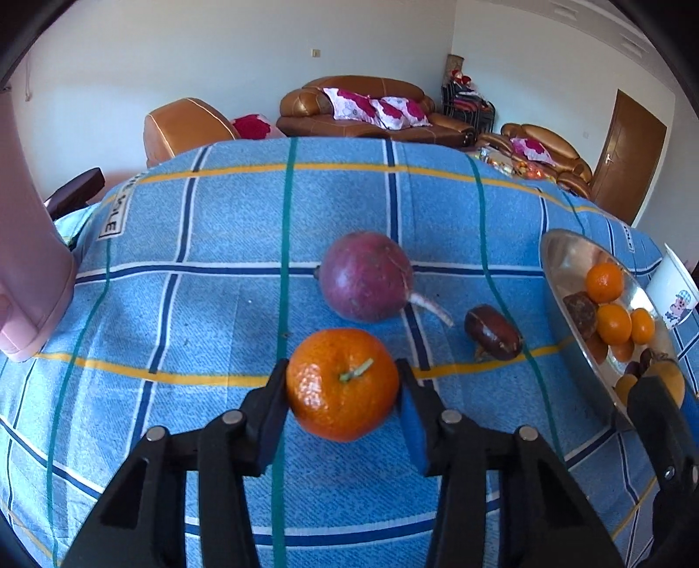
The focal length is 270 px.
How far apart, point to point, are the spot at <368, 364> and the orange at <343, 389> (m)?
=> 0.012 metres
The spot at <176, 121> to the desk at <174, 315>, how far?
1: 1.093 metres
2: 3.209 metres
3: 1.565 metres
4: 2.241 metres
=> 1
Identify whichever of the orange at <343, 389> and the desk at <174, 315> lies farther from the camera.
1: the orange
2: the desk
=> 2
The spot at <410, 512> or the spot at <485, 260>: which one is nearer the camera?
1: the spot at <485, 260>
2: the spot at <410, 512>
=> 2
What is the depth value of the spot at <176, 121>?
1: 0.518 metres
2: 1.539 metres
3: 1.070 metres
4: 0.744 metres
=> 4
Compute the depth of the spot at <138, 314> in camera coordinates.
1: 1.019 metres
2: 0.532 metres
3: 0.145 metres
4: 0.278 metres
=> 3
